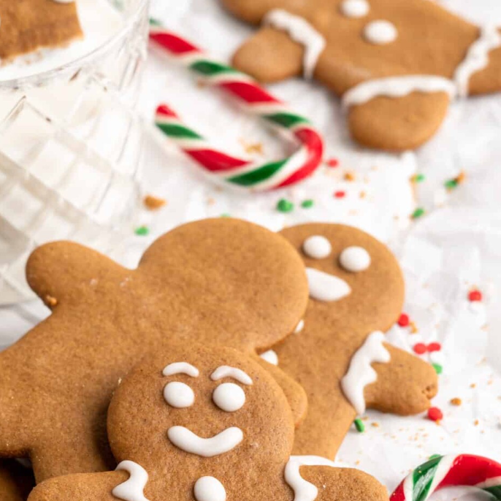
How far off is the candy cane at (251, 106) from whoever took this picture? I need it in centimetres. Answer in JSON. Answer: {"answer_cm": 45.1}
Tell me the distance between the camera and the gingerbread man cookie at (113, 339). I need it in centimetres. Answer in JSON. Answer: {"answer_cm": 36.0}
